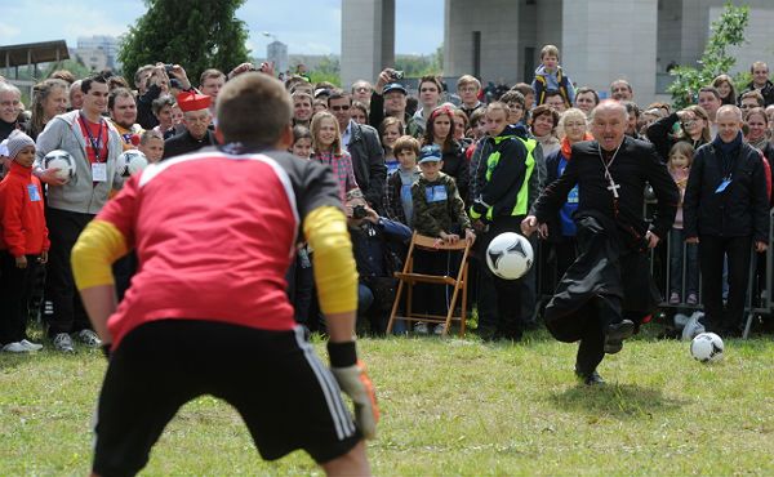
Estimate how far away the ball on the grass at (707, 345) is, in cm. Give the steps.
Edge pixels: (690, 347), (724, 347)
True span ≈ 28.8 cm
Span in pixels = 724 - 690 = 34 px
Focal length ≈ 1250 px
Depth = focal length * true span / span in pixels = 1250 * 28.8 / 34 = 1058.8 cm
